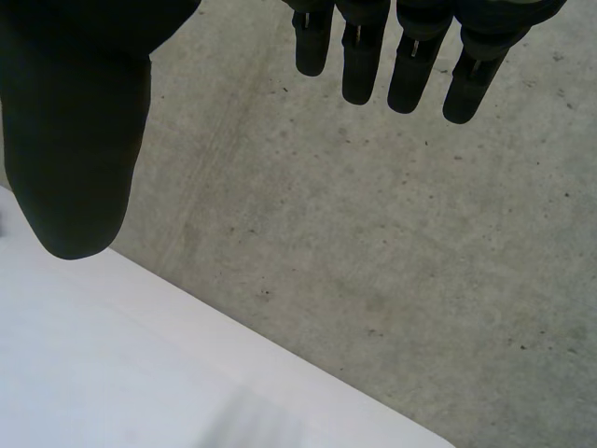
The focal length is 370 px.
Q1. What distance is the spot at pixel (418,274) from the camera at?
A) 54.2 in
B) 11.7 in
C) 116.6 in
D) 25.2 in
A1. D

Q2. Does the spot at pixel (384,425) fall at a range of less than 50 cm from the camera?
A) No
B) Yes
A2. A

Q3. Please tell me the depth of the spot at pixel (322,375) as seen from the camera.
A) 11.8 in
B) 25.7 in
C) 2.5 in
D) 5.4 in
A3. B

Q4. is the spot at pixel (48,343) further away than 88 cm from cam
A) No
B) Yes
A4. A

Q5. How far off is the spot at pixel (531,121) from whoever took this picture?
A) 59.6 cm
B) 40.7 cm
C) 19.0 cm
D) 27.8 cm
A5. A

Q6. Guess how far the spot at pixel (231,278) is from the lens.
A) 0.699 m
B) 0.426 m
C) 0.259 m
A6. A

